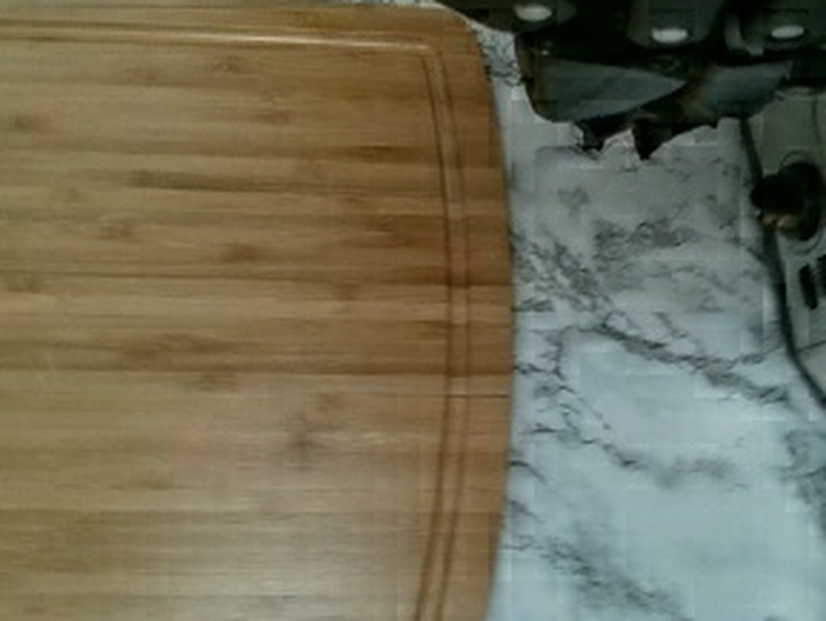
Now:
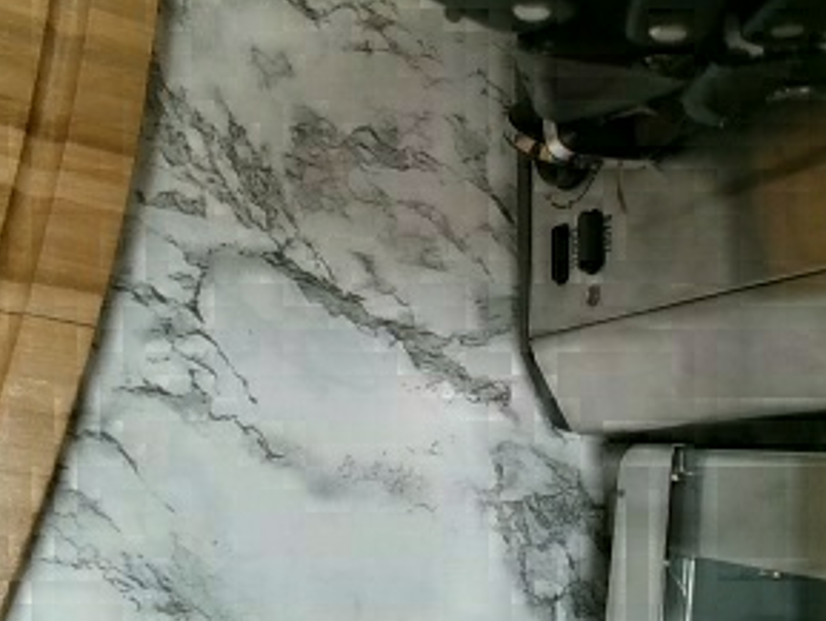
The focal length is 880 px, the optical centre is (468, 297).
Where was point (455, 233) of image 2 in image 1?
[724, 282]
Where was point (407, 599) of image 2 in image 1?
[743, 552]
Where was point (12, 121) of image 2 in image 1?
[439, 281]
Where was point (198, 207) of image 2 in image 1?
[547, 305]
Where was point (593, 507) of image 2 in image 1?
out of view
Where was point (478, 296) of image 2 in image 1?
[751, 325]
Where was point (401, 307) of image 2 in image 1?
[694, 345]
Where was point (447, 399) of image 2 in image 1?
[742, 405]
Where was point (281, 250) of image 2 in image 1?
[605, 322]
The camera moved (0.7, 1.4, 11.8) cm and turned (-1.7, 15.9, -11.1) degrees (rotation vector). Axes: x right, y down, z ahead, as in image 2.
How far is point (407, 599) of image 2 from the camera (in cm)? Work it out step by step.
In image 1: (743, 552)
Lens distortion: small
Without the rotation = (743, 552) rotated by (1.7, -15.9, 11.1) degrees = (442, 538)
Shift in y = 538 - 599 = -61 px
Pixels from centre = 538 - 297 = 241 px
Depth = (focal length * move down - pixels from centre * move ahead) / shift = (880 * 1.4 - 241 * 11.8) / (-61) = (1232 - 2843.8) / (-61) = -1611.8 / (-61) = 26.4 cm
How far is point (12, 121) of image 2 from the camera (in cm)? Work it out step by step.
In image 1: (439, 281)
Lens distortion: small
Without the rotation = (439, 281) rotated by (1.7, -15.9, 11.1) degrees = (194, 223)
Shift in x = 194 - 12 = 182 px
Pixels from centre = 194 - 468 = -274 px
Depth = (focal length * move right - pixels from centre * move ahead) / shift = (880 * 0.7 - (-274) * 11.8) / 182 = (616 - (-3233.2)) / 182 = 3849.2 / 182 = 21.1 cm
